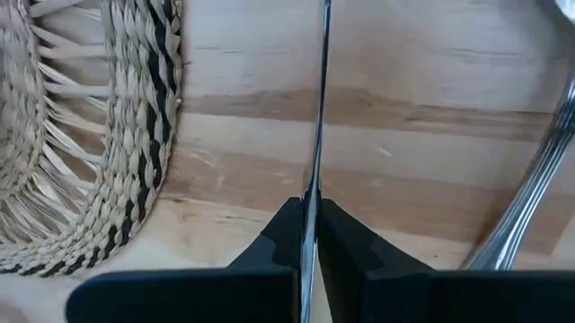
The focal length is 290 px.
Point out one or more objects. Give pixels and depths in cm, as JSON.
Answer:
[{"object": "knife", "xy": [311, 211], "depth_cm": 9.3}]

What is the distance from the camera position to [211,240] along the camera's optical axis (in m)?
0.155

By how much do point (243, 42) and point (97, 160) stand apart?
0.309 ft

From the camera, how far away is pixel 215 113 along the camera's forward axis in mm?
119

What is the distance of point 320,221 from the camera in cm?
8.7

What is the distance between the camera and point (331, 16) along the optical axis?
0.093 meters

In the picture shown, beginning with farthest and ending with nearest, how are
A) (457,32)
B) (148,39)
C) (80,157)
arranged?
(80,157) > (148,39) > (457,32)

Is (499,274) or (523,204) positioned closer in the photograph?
(499,274)

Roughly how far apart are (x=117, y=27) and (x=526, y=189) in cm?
15.7

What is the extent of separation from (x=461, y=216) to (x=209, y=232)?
0.116 metres

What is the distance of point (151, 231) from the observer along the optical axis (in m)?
0.163

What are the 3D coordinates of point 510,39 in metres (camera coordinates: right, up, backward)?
(0.064, 0.036, -0.083)

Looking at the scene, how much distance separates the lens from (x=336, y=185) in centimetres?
12.0

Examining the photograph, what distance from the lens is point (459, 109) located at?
95 millimetres

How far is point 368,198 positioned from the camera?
119 mm

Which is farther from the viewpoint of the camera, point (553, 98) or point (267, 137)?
point (267, 137)

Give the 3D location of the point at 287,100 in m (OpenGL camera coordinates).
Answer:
(0.000, 0.023, -0.109)

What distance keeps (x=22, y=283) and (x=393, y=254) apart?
30.4 cm
